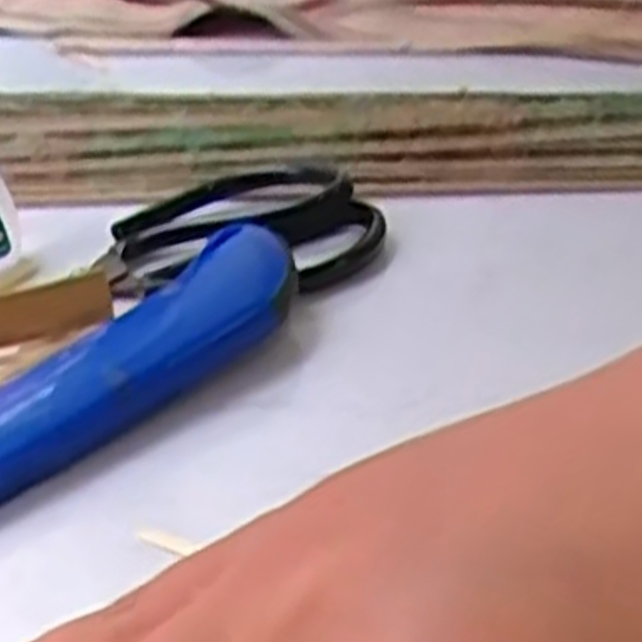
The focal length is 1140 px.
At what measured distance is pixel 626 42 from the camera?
0.533 m

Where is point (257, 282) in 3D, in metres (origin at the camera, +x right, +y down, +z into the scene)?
(-0.019, -0.011, 0.339)

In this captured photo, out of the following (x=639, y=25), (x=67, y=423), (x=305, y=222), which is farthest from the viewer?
(x=639, y=25)

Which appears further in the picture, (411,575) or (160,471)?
(160,471)

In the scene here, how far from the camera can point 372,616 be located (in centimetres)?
13.5

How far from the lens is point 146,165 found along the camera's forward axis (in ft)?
1.501

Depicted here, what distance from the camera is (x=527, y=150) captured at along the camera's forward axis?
0.434 m

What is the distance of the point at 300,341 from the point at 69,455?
8.2 cm

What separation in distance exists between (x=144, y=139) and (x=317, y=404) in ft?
0.585

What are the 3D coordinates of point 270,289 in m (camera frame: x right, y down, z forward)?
(-0.015, -0.009, 0.338)

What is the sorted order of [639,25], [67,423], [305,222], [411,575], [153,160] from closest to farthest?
[411,575] < [67,423] < [305,222] < [153,160] < [639,25]

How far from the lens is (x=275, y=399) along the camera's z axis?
32.5cm

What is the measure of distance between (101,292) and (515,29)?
0.972 feet

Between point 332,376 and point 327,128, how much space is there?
0.146 metres

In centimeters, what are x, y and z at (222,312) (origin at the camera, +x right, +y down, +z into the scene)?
(-2.8, -0.2, 32.7)

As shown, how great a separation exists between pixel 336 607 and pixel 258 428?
18.2cm

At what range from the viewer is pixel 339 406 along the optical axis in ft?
1.086

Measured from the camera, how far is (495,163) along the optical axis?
43.1 centimetres

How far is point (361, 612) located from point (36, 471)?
17.5 cm

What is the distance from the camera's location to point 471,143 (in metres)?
0.438

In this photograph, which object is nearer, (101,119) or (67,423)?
(67,423)

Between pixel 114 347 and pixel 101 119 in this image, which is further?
pixel 101 119

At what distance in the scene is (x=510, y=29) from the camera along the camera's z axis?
22.74 inches
